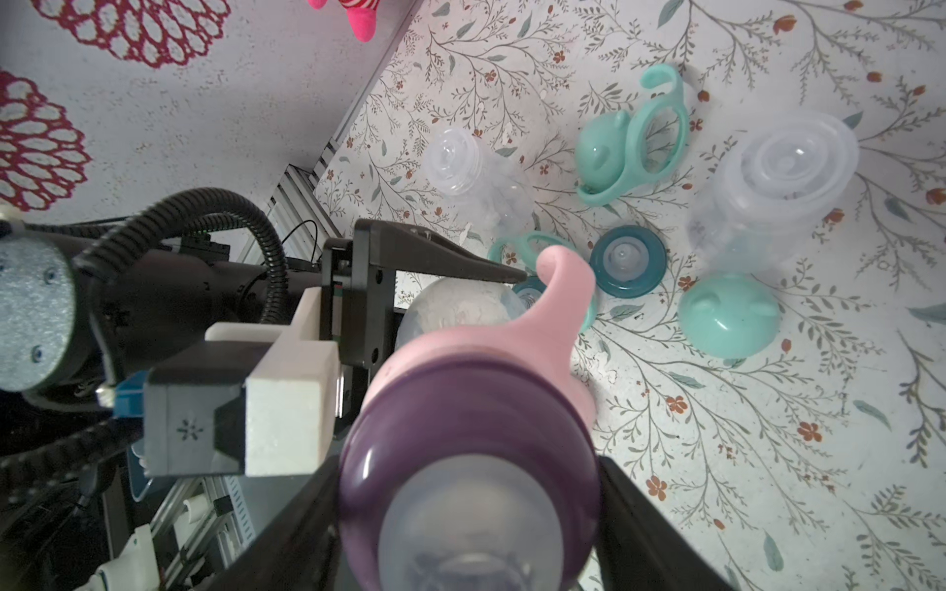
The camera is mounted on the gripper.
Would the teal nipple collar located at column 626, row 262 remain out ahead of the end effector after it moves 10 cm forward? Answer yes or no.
yes
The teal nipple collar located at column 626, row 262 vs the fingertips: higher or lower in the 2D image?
higher
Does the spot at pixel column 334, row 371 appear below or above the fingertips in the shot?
above
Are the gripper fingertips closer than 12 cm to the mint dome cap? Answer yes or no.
no
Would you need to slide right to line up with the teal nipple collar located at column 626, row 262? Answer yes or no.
yes
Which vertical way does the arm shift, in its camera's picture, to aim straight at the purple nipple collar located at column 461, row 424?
up
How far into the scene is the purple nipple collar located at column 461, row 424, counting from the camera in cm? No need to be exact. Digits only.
7
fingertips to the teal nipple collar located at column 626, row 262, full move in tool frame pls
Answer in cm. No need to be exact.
right 14, then down 3, then forward 23
